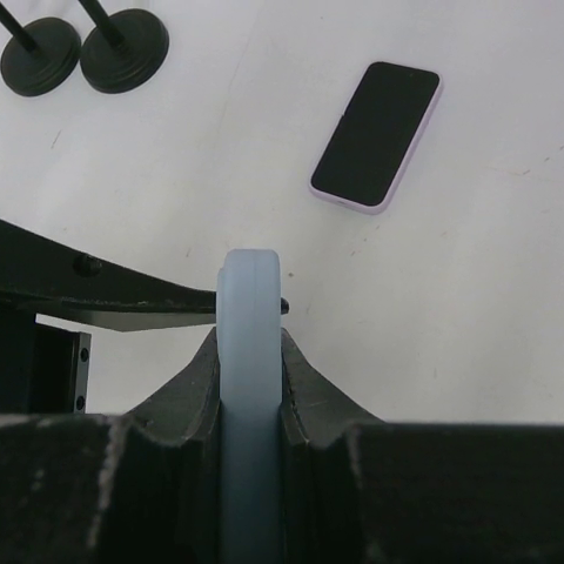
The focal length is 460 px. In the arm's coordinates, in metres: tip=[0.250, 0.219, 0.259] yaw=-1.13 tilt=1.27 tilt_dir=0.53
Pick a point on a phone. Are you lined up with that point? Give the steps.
Phone: pixel (358, 173)
Spot straight below the gripper: (345, 410)
Gap right in the image ≈ 0.030 m
Gap up in the image ≈ 0.200 m
Image right, in the arm's axes = (cos(yaw), sin(yaw)) = (cos(-1.13), sin(-1.13)) = (0.427, -0.904)
Image up, in the arm's axes = (-sin(yaw), cos(yaw)) = (0.904, 0.427)
Move = gap right × image right + gap up × image up = 0.030 × (0.427, -0.904) + 0.200 × (0.904, 0.427) = (0.194, 0.058) m
New position = tip + move = (0.250, 0.219) + (0.194, 0.058) = (0.444, 0.277) m
Distance to move = √(0.194² + 0.058²) = 0.202 m
Lined up (within 0.02 m)? 0.202 ≥ 0.02, so no
